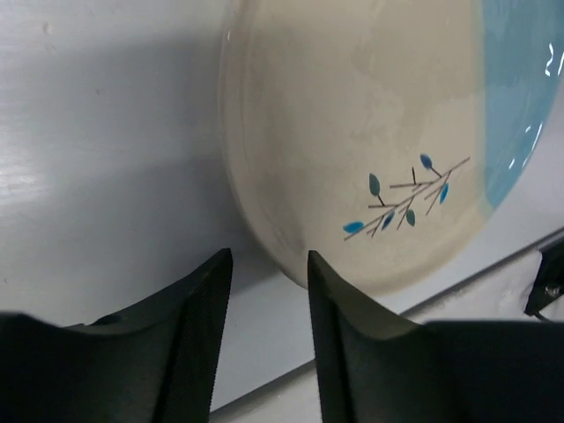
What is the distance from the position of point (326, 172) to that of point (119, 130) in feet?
0.289

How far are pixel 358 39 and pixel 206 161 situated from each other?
8.1 centimetres

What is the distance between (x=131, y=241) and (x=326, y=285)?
7.5 cm

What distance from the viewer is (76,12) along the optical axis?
3.82 inches

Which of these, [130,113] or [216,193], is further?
[216,193]

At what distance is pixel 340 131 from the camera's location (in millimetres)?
155

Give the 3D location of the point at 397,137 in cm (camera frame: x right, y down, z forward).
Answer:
(5.8, -3.8, 17.3)

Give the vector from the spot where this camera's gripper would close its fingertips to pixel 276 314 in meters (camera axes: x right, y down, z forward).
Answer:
(0.004, 0.034, 0.029)

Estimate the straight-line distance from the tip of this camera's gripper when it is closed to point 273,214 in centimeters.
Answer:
1.8

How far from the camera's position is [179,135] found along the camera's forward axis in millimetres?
123

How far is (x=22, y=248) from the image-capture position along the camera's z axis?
113 mm

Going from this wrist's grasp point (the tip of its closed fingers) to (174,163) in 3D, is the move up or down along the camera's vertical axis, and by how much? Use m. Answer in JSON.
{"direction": "up", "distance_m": 0.036}

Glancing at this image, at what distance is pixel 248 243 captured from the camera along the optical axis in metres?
0.155

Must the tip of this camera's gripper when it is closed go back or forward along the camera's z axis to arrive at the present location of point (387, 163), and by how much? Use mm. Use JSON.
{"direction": "forward", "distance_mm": 26}

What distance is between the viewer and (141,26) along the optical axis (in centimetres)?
10.5

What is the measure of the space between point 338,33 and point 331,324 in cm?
11.6

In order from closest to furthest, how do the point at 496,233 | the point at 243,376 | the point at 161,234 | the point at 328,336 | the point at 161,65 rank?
the point at 328,336 < the point at 161,65 < the point at 161,234 < the point at 243,376 < the point at 496,233

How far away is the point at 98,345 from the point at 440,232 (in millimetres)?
216

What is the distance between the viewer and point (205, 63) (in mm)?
118

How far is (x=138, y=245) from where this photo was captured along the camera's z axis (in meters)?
0.131

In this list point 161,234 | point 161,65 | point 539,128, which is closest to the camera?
point 161,65

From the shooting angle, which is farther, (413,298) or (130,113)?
(413,298)

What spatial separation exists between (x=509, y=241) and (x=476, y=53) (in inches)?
6.31

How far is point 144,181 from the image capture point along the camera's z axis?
12.3 cm

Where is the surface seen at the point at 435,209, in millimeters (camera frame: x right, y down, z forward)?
(94, -3, 209)

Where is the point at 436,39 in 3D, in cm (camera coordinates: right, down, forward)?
(7.4, -8.3, 16.1)

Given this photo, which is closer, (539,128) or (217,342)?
(217,342)
